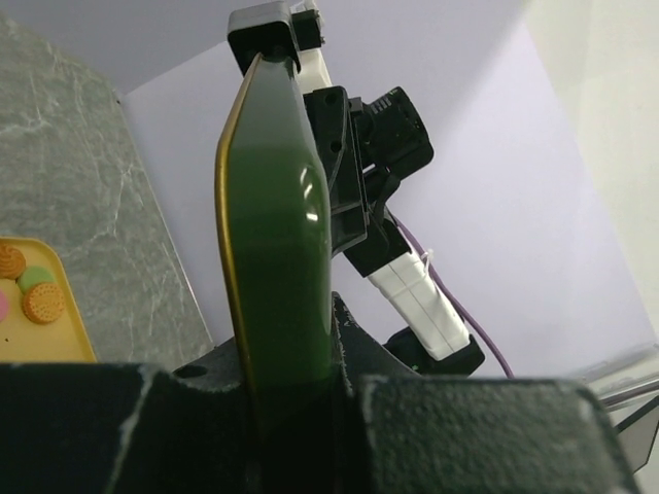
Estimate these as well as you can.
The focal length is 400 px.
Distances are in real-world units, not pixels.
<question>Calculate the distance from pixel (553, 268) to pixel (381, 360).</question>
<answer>35.9 inches</answer>
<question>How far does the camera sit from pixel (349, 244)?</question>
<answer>10.3 inches</answer>
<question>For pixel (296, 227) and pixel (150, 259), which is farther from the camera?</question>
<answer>pixel (150, 259)</answer>
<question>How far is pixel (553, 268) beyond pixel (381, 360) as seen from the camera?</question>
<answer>30.7 inches</answer>
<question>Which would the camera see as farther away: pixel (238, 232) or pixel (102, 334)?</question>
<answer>pixel (102, 334)</answer>
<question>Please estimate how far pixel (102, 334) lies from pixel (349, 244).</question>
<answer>18.0 inches</answer>
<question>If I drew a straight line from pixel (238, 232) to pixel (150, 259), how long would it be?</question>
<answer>30.1 inches</answer>
